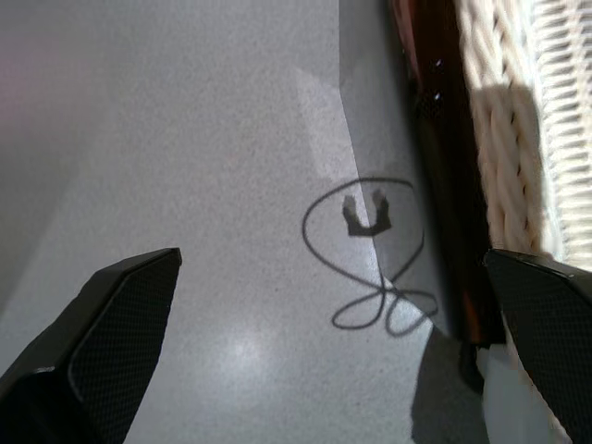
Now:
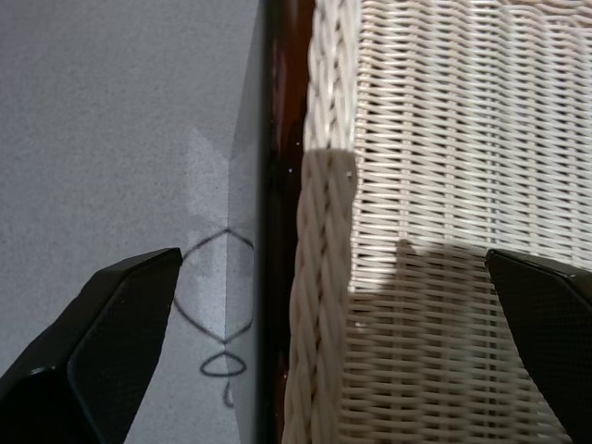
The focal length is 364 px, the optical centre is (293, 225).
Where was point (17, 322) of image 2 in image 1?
[202, 278]
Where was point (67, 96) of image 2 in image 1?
[186, 80]
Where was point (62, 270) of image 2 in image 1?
[223, 229]
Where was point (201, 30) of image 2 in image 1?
out of view
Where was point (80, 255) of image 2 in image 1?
[233, 213]
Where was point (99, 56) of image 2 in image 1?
[200, 35]
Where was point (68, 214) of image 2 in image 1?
[215, 181]
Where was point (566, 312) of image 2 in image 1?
on the gripper
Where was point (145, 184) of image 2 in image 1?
[269, 136]
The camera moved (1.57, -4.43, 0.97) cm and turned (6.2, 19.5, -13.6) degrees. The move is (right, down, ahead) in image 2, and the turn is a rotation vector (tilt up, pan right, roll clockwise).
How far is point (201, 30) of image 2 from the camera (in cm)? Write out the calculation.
In image 1: out of view, so can't triangulate
Depth ≈ 52.6 cm
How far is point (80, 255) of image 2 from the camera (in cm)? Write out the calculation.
In image 1: (233, 213)
Lens distortion: small
Without the rotation = (233, 213) rotated by (-6.2, -19.5, 13.6) degrees = (94, 222)
Shift in y = 222 - 255 = -33 px
Pixels from centre = 222 - 225 = -3 px
Depth = (focal length * move down - pixels from centre * move ahead) / shift = (364 * (-4.43) - (-3) * 0.97) / (-33) = (-1612.52 - (-2.91)) / (-33) = -1609.61 / (-33) = 48.8 cm
